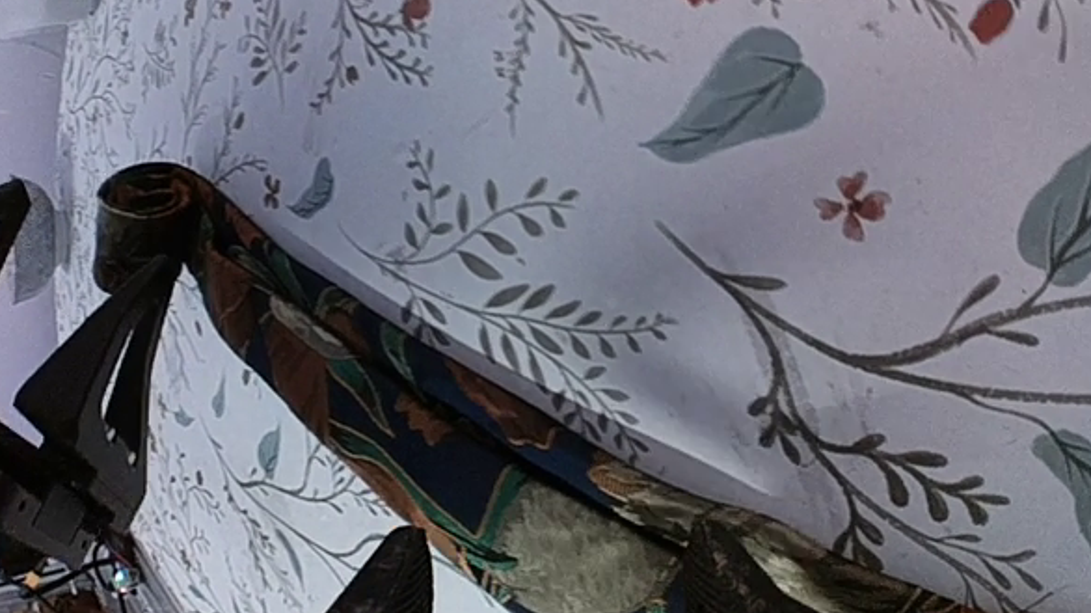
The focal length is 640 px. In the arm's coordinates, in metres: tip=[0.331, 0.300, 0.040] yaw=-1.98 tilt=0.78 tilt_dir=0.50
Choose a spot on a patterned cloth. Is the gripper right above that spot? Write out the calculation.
Patterned cloth: at (572, 535)
Going straight down, the gripper lands at: (628, 500)
Error right in the image ≈ -0.011 m
Error up in the image ≈ -0.010 m
Image right, in the arm's axes = (cos(yaw), sin(yaw)) = (cos(-1.98), sin(-1.98)) = (-0.398, -0.917)
Image up, in the arm's axes = (-sin(yaw), cos(yaw)) = (0.917, -0.398)
Move = error right × image right + error up × image up = -0.011 × (-0.398, -0.917) + (-0.010) × (0.917, -0.398) = (-0.005, 0.014) m
Goal = tip + move = (0.331, 0.300) + (-0.005, 0.014) = (0.326, 0.314) m
Length of the move = √((-0.005)² + 0.014²) = 0.015 m
Lined up (within 0.02 m)? 0.015 < 0.02, so yes
